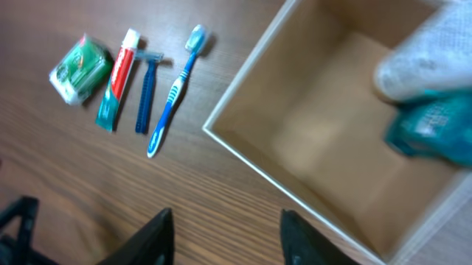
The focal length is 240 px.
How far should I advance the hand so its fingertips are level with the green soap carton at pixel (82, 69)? 267 mm
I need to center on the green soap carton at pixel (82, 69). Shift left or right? Left
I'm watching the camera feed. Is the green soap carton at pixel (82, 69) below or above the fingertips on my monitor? Above
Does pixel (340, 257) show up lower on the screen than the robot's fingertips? Yes
